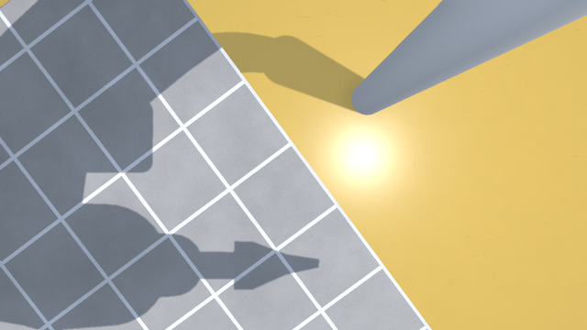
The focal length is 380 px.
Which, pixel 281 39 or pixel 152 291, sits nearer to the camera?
pixel 152 291

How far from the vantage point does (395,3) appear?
106.1 centimetres

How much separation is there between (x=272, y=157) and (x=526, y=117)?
42.36 inches

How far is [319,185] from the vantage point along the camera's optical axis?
0.795ft

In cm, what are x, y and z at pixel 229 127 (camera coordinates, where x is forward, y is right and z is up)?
(24.1, -4.0, 2.4)

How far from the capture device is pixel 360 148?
3.533ft

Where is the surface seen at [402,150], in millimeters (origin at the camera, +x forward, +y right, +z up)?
(1077, 307, 40)

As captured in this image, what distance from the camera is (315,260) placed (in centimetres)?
24.4

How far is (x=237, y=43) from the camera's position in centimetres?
106.6

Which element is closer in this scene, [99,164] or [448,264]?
[99,164]

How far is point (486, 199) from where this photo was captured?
1082 mm

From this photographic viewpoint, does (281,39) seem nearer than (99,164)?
No

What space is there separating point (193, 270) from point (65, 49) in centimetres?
16.2

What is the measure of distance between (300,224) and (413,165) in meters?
0.900

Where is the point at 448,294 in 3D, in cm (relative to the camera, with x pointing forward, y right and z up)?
(109.2, 44.6, -37.2)

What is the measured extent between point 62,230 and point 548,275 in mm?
1250

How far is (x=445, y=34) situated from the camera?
1.369 ft

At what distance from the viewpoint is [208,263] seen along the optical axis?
0.244 meters

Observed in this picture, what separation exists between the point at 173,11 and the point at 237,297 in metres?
0.186

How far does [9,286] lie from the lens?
0.245 metres

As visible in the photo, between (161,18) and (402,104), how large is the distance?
3.028ft
